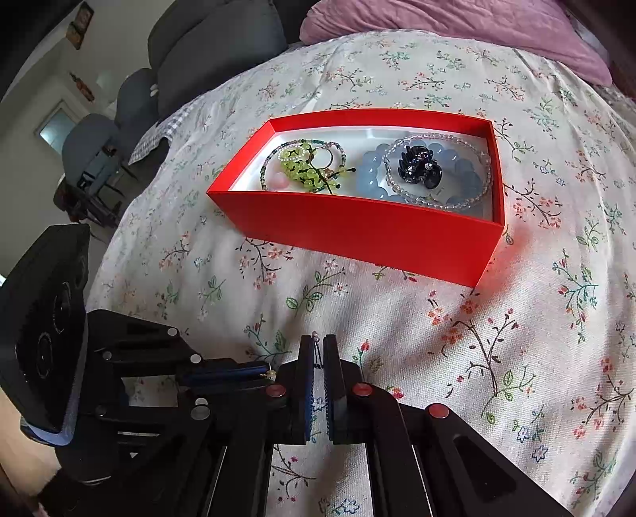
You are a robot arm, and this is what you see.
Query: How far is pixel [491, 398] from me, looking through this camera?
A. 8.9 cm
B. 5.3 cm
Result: A. 8.9 cm
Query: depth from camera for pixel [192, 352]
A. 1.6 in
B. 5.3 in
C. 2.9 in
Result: B. 5.3 in
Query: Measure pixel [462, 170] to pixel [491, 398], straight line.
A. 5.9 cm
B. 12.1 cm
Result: B. 12.1 cm
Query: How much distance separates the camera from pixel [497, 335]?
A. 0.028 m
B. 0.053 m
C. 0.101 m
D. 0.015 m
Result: C. 0.101 m
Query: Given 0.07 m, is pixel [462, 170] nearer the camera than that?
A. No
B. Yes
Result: A. No
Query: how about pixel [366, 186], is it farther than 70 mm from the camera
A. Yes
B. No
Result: A. Yes
